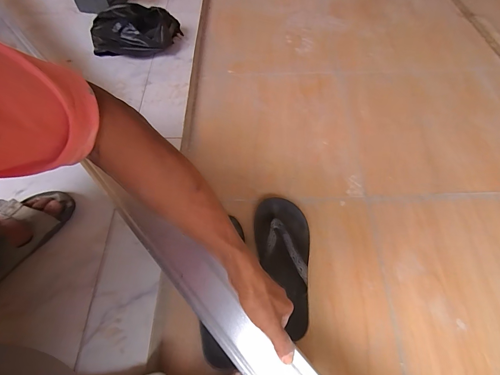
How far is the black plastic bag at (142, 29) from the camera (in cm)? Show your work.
Endpoints: (90, 32), (183, 34)
Physical size ≈ 25.0 cm
Size in pixels = √((183 - 90)² + (34 - 32)²) = 93 px
Focal length ≈ 300 px
Distance from the camera = focal length × physical size / size in pixels = 300 × 25.0 / 93 = 80.6 cm
